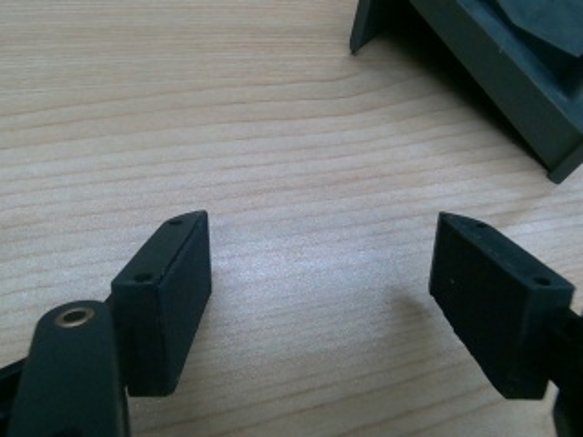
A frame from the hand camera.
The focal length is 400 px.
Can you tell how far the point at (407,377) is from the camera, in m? 0.10 m
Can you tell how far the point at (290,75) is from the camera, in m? 0.16 m
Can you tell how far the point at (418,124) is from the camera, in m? 0.15 m
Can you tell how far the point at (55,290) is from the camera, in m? 0.10 m
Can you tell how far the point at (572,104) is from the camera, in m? 0.13 m
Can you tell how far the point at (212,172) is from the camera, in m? 0.13 m
